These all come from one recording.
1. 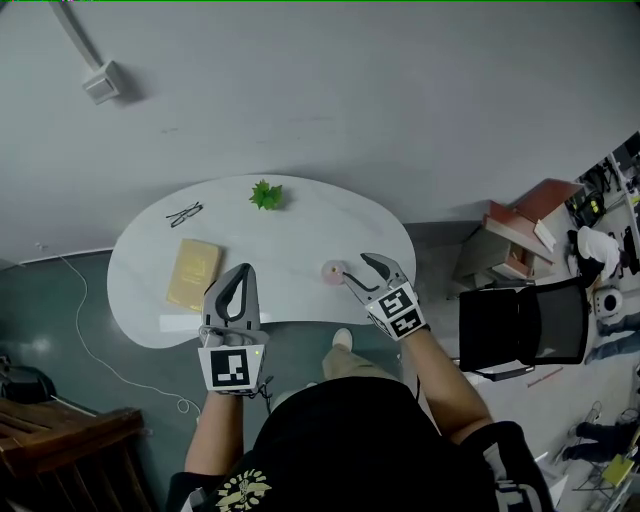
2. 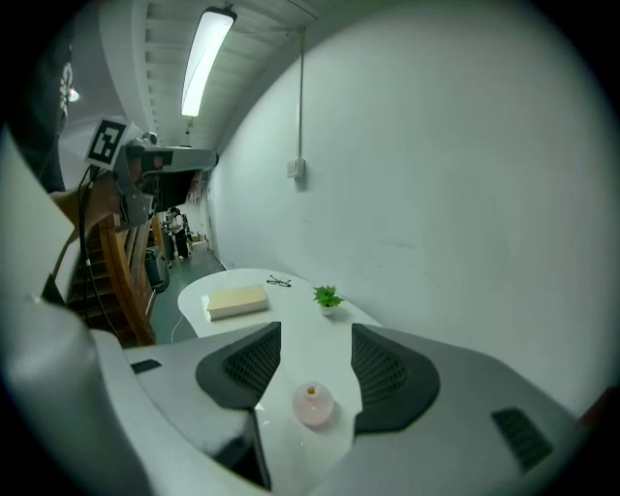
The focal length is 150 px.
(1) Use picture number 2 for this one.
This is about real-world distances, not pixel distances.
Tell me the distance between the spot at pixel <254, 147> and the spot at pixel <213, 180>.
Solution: 239.2 cm
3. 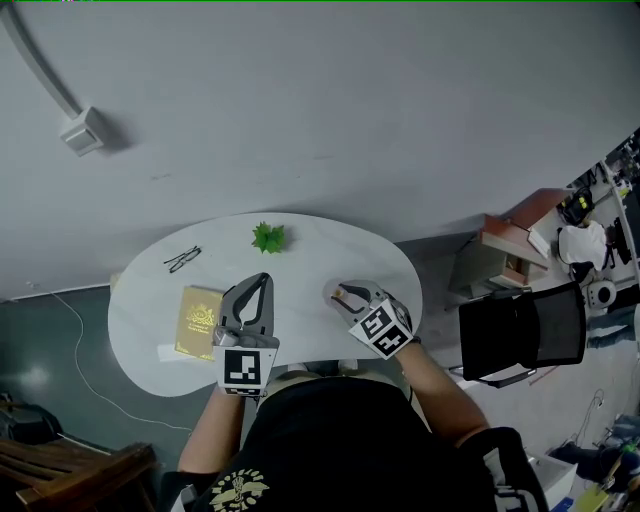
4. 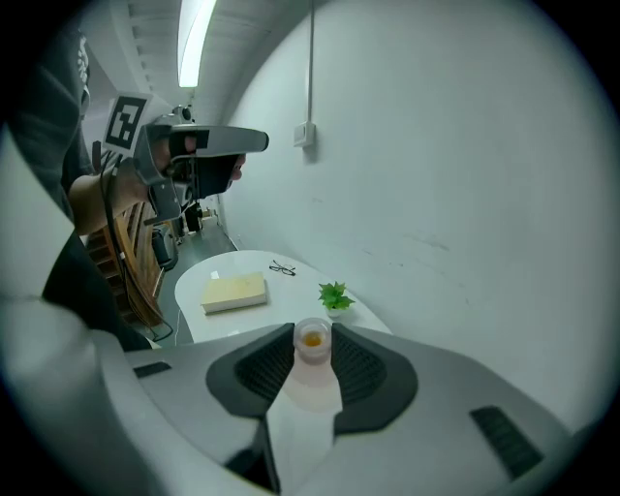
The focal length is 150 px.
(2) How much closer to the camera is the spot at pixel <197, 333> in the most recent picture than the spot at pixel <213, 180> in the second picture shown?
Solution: 232.3 cm
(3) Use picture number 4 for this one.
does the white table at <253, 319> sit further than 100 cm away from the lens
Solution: nope
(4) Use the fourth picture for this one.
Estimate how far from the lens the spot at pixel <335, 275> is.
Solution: 59.7 cm
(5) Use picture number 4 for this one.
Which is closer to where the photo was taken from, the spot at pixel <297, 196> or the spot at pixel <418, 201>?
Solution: the spot at pixel <418, 201>
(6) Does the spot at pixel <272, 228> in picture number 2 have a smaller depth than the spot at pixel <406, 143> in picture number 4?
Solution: nope
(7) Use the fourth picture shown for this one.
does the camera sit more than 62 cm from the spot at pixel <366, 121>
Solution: nope
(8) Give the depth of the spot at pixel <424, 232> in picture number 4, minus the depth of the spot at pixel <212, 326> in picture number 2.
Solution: -10.9 cm
